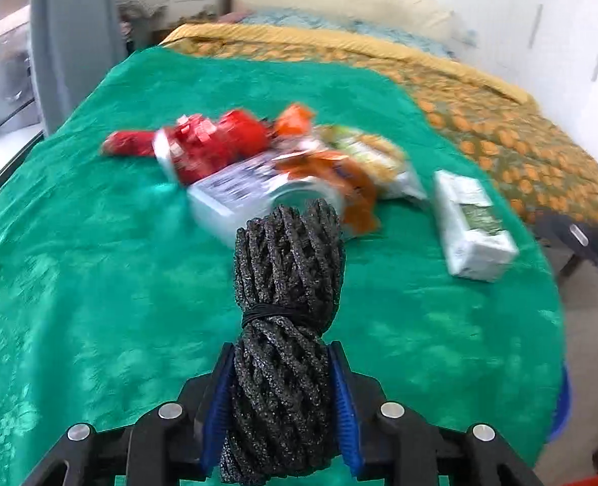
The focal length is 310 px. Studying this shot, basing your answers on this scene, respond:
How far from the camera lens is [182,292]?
0.195m

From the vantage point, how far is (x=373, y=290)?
0.708ft

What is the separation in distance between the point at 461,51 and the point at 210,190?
2.913 meters

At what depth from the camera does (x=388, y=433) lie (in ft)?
0.209

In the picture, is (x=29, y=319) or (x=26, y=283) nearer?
(x=29, y=319)

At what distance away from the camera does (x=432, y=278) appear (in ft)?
0.763

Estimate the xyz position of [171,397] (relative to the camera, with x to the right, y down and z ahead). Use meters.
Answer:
(-0.069, 0.082, 0.143)

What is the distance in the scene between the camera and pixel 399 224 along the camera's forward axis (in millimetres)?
278

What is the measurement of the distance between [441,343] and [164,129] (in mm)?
286

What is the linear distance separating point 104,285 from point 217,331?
9.4 centimetres

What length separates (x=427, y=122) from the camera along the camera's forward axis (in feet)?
1.784

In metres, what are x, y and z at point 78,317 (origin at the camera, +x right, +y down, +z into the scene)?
(-0.149, 0.046, 0.167)

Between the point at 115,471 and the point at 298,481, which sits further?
the point at 298,481

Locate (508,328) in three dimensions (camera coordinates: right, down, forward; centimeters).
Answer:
(17.3, 6.4, 20.6)

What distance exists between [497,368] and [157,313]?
24.0 cm

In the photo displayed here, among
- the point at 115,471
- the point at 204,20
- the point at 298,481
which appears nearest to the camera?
the point at 115,471

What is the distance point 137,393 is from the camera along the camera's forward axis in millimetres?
140

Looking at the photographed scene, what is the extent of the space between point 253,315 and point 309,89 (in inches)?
21.62

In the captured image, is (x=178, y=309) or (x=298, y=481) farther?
(x=178, y=309)

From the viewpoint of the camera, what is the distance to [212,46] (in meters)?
0.849

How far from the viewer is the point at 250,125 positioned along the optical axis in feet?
0.852

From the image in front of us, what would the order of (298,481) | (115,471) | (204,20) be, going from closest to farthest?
1. (115,471)
2. (298,481)
3. (204,20)

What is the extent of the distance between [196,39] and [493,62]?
264.8 centimetres
